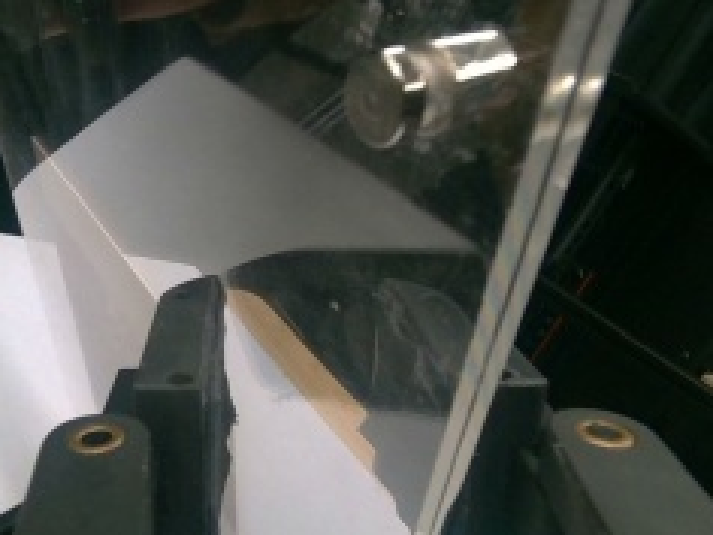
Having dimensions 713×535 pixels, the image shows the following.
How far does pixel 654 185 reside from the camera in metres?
2.054

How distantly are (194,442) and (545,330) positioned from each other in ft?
7.138

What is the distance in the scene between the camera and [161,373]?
78mm

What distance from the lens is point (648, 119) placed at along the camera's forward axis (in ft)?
6.528

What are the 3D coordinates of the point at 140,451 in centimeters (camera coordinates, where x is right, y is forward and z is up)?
(-2.3, 6.6, -2.0)

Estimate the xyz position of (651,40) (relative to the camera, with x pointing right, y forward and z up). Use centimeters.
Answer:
(83.1, 206.8, 65.0)

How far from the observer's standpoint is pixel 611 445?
7.5 centimetres

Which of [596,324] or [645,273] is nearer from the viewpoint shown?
[596,324]

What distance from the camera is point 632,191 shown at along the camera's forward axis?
81.89 inches

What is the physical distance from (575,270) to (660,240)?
0.245 m

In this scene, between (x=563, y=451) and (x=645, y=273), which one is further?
(x=645, y=273)

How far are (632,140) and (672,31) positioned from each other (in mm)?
334

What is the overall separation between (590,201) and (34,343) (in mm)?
1898

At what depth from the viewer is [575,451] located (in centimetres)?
7.3

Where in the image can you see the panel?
(291, 110)

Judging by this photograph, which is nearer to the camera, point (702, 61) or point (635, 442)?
point (635, 442)

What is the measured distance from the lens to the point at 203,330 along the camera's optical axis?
0.299ft

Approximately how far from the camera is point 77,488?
6.0cm
